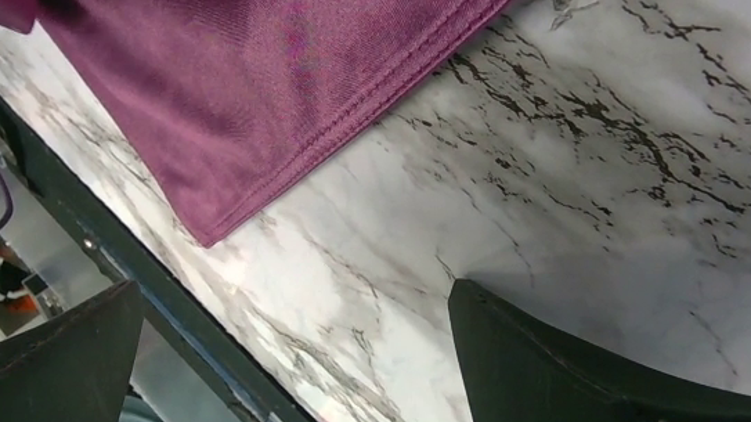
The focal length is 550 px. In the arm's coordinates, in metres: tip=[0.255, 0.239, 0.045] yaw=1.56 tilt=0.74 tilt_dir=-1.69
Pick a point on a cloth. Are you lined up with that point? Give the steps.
Cloth: at (244, 24)
Where the gripper would land if lowered straight down: (366, 229)
Offset right in the image ~ -0.038 m
Offset up in the image ~ 0.056 m
Image right, in the arm's axes = (cos(yaw), sin(yaw)) = (cos(1.56), sin(1.56)) = (0.011, 1.000)
Image up, in the arm's axes = (-sin(yaw), cos(yaw)) = (-1.000, 0.011)
Move = offset right * image right + offset up * image up = -0.038 * (0.011, 1.000) + 0.056 * (-1.000, 0.011) = (-0.056, -0.037) m
Goal = tip + move = (0.255, 0.239) + (-0.056, -0.037) = (0.199, 0.202) m
Distance to move = sqrt((-0.056)**2 + (-0.037)**2) = 0.067 m
Lined up (within 0.02 m)? 0.067 >= 0.02, so no
